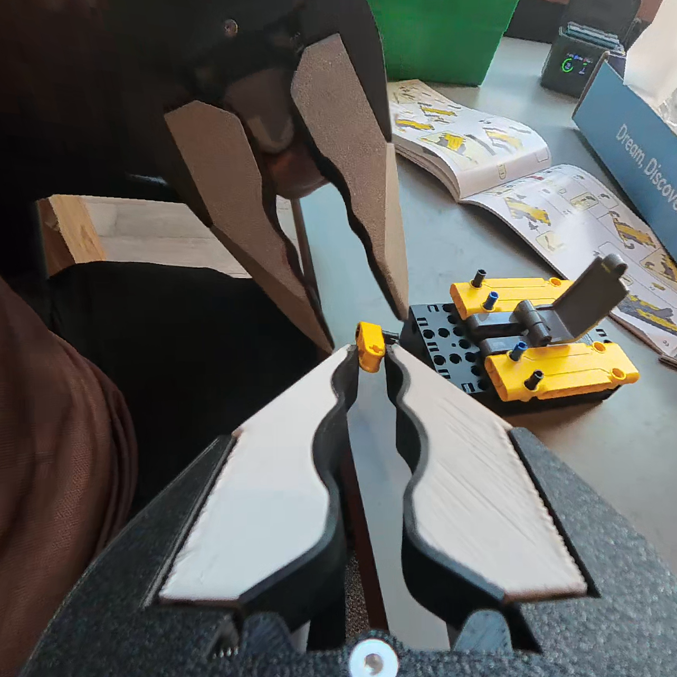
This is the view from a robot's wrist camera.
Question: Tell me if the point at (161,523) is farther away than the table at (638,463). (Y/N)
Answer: N

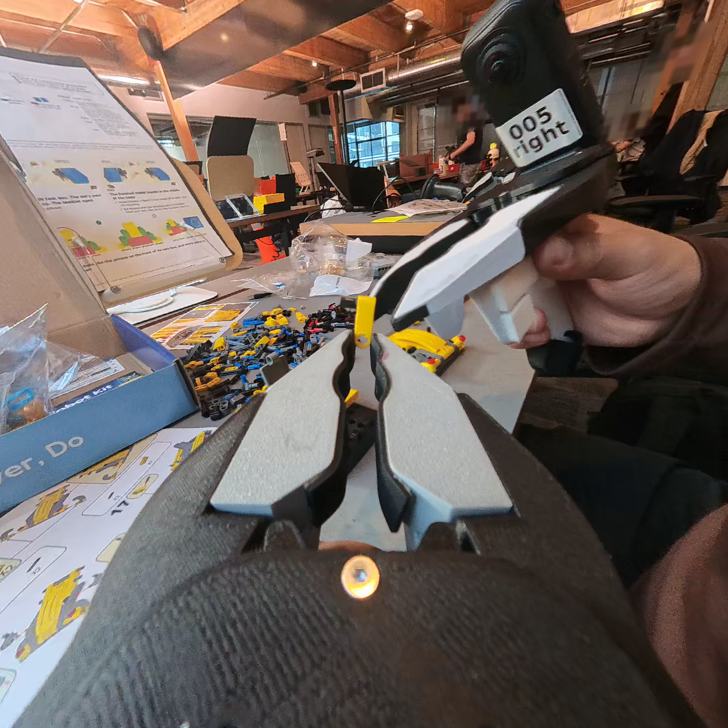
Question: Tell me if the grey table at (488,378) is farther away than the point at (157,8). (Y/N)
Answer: N

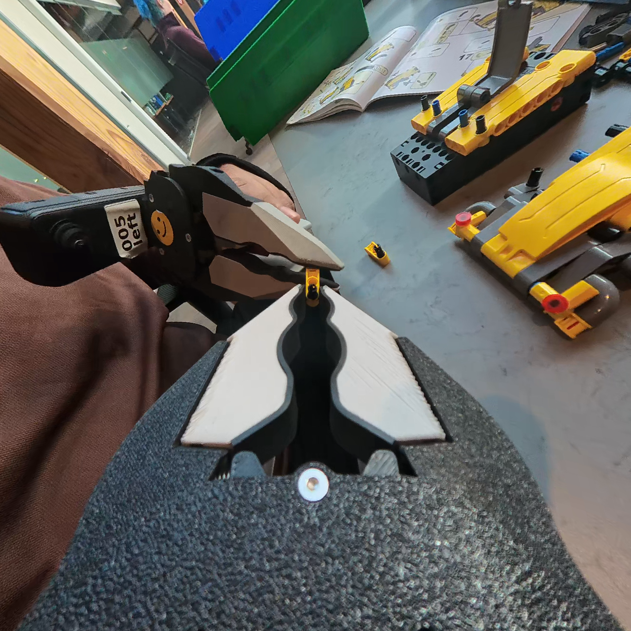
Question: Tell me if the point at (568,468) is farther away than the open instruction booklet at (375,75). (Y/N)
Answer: N

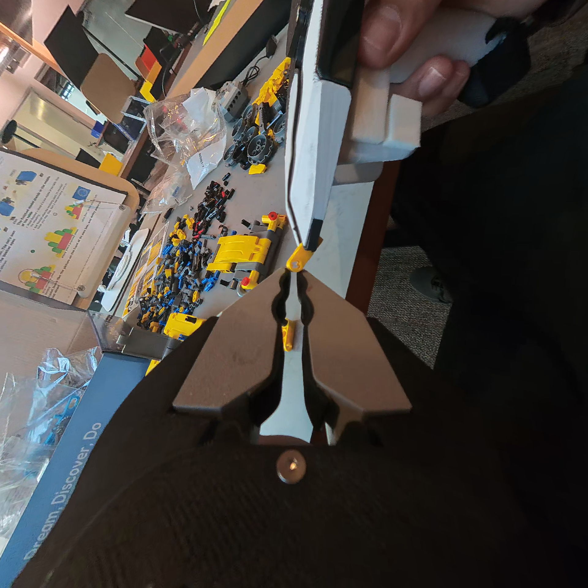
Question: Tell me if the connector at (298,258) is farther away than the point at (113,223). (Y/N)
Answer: N

